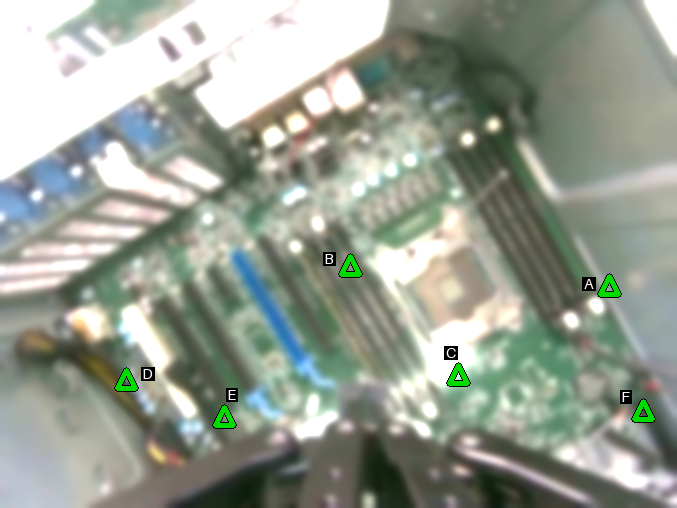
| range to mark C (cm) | 29.9 |
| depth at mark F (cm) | 31.7 |
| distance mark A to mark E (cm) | 28.6 |
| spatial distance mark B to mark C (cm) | 11.1 |
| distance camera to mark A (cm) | 28.6 |
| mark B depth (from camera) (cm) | 29.5 |
